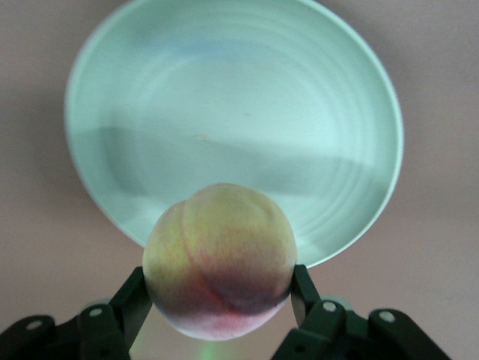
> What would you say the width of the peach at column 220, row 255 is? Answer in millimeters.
74 mm
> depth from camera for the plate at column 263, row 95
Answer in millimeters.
190 mm
